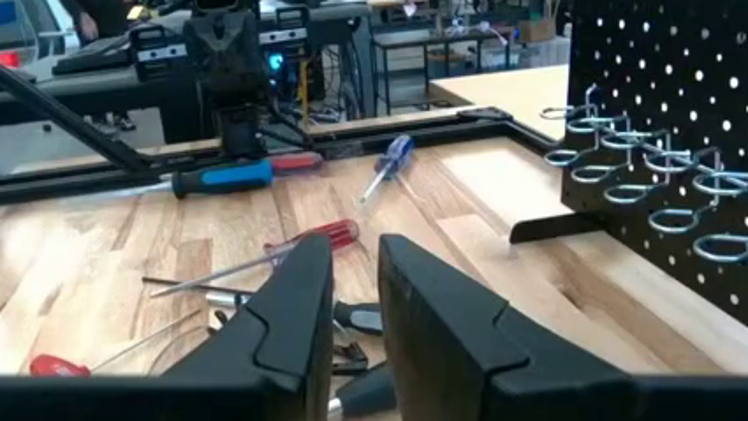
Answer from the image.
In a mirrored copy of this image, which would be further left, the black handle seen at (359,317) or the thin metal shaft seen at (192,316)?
the black handle
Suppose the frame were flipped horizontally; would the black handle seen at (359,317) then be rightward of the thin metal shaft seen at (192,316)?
no
